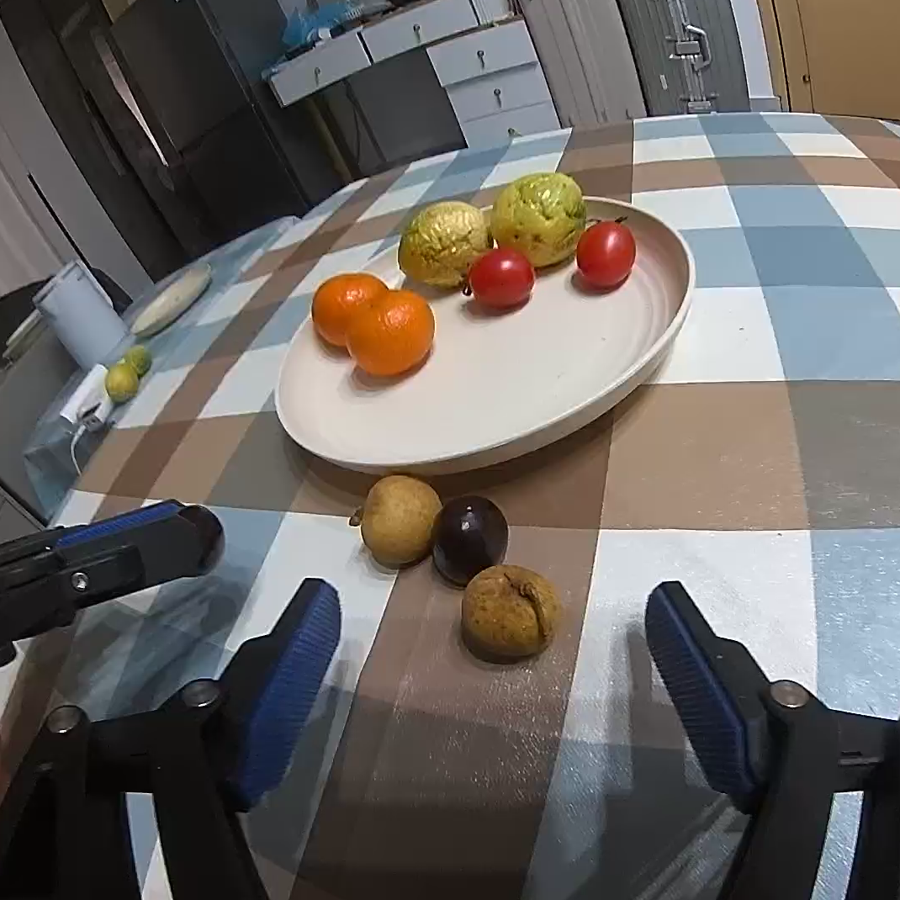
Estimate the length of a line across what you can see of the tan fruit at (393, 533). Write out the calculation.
Physical size ≈ 3.2 cm
Endpoints: (385, 567), (409, 476)
Size in the image = √((409 - 385)² + (567 - 476)²) = 94 px
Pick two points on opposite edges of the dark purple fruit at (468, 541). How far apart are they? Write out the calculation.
Physical size ≈ 2.3 cm
Endpoints: (431, 541), (508, 541)
Size in the image = 508 - 431 = 77 px
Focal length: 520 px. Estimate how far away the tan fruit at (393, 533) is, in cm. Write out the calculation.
Depth = focal length · physical size / size in the image = 520 · 3.2 / 94 = 17.7 cm
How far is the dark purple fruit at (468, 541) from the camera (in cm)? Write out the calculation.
Depth = focal length · physical size / size in the image = 520 · 2.3 / 77 = 15.5 cm
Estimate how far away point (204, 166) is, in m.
1.825
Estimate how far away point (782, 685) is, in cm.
7.1
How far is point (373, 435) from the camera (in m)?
0.222
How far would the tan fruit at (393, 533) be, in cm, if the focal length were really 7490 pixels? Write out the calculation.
Depth = focal length · physical size / size in the image = 7490 · 3.2 / 94 = 255.0 cm
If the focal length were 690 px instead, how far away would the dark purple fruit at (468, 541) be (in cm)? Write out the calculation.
Depth = focal length · physical size / size in the image = 690 · 2.3 / 77 = 20.6 cm
